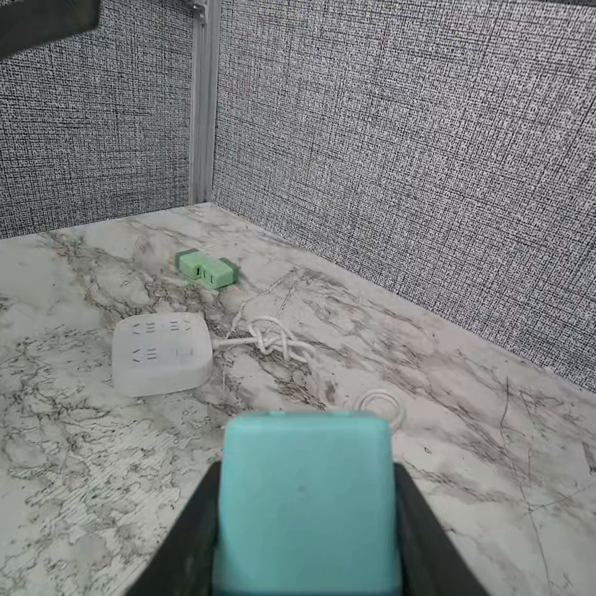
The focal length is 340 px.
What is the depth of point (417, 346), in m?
0.530
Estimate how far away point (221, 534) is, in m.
0.071
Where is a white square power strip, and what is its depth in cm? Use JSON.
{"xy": [160, 344], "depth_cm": 38.2}
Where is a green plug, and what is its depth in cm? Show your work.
Pixel: (215, 273)
Endpoints: (175, 260), (237, 280)
Size in pixels = √((237 - 175)² + (280 - 260)²) = 65 px
Real size ≈ 10.8 cm
Distance = focal length · real size / size in pixels = 340 · 10.8 / 65 = 56.5 cm
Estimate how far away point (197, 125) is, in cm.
79.4
